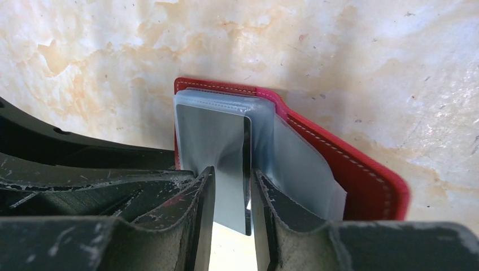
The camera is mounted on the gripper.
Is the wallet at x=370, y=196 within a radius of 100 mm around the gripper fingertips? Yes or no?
yes
